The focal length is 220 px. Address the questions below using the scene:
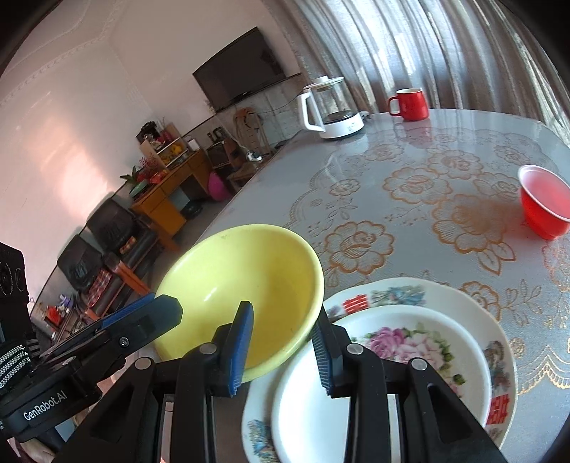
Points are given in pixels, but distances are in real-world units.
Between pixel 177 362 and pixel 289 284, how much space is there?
0.311ft

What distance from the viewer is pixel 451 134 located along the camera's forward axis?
1.086 ft

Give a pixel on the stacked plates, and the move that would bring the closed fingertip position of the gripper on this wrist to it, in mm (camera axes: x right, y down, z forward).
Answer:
(410,342), offset (98, 35, 6)

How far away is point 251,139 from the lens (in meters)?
2.130

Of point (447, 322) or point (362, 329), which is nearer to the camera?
point (447, 322)

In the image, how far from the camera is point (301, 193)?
40.5 cm

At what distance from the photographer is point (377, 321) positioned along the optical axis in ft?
0.489

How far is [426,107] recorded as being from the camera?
403 millimetres

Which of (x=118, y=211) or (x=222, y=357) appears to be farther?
(x=118, y=211)

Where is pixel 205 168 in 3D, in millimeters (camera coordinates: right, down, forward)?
(-1009, -1073, 2693)

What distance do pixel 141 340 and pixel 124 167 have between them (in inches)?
126.49

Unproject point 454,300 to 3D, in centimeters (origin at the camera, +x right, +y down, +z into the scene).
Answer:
(12.9, 3.8, 12.1)

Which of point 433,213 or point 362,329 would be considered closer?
point 362,329

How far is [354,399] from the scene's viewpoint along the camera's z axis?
55 mm

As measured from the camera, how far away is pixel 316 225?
1.049 ft

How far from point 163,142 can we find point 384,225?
10.723ft

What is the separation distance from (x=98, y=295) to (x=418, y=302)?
264.4cm

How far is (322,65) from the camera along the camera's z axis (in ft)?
4.121

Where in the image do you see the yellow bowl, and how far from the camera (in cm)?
(246, 292), 16.8 cm
